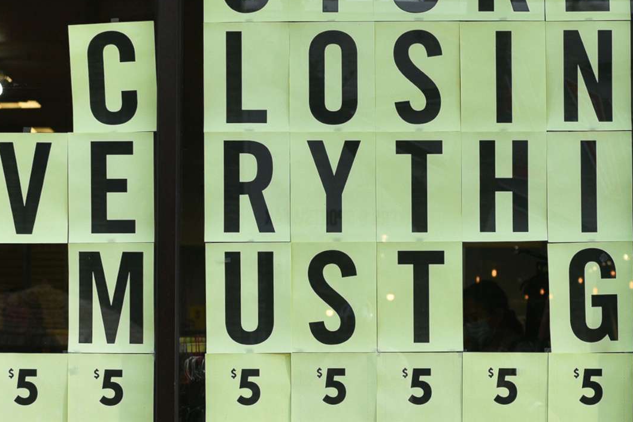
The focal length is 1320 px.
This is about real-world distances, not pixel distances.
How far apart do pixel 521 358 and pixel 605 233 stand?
55cm

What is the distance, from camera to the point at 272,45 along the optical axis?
4.98 meters

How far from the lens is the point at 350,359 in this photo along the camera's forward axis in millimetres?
4838

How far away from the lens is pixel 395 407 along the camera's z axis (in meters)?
4.81

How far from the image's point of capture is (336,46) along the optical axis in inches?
195

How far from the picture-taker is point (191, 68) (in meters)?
4.94

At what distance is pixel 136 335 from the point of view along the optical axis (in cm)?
487

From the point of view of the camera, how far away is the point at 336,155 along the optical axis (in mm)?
4918

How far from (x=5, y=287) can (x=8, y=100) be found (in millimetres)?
696

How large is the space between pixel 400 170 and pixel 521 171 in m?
0.45

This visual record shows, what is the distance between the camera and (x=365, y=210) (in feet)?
16.1

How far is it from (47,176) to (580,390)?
83.0 inches

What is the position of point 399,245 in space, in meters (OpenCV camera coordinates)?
(0.31, 0.13, 4.88)

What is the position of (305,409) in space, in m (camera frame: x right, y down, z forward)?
(-0.04, 0.73, 4.83)

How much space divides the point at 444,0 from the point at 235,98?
33.7 inches

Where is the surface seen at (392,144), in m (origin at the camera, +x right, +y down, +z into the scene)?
(0.28, -0.24, 4.91)

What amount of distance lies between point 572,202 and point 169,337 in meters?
1.55

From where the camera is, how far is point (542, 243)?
482 centimetres
